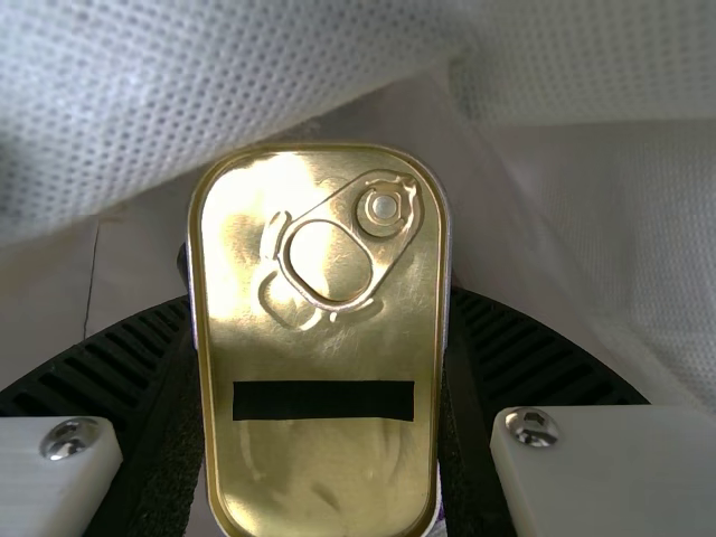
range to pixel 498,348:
89 mm
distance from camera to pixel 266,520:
98 mm
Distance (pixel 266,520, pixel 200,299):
52 mm
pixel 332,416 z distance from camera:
95 mm
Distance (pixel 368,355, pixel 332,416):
16 mm
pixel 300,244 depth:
91 mm
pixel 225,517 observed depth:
98 mm
